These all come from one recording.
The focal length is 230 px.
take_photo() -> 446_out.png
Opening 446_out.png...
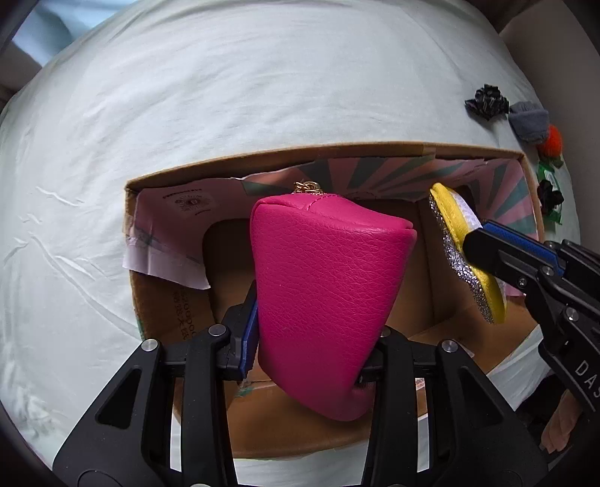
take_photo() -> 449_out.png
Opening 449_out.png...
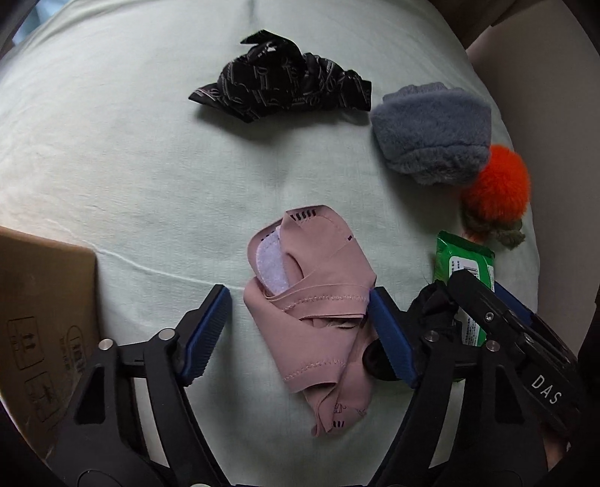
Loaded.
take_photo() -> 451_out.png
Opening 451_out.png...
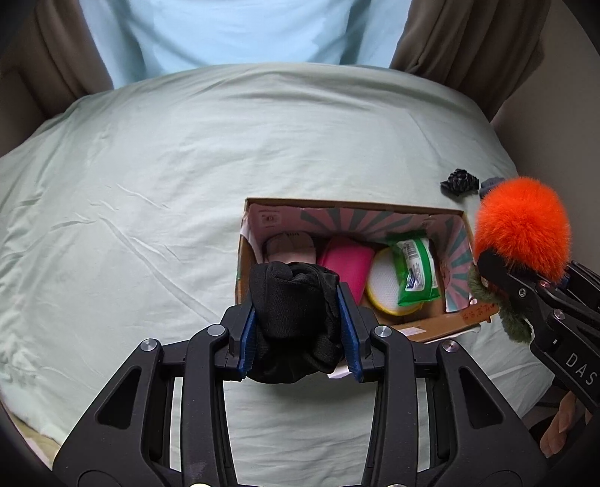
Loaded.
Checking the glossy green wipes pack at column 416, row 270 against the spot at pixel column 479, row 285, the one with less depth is the spot at pixel column 479, row 285.
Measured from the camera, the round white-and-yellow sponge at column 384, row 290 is 0.302 m away.
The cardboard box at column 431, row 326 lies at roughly 0.236 m from the camera.
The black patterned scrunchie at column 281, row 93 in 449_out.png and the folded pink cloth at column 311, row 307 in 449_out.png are 0.117 m apart.
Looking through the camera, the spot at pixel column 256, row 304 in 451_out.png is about 0.084 m away.
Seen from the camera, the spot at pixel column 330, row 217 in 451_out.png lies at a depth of 0.281 m.
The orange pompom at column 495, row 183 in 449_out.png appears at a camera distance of 0.119 m.
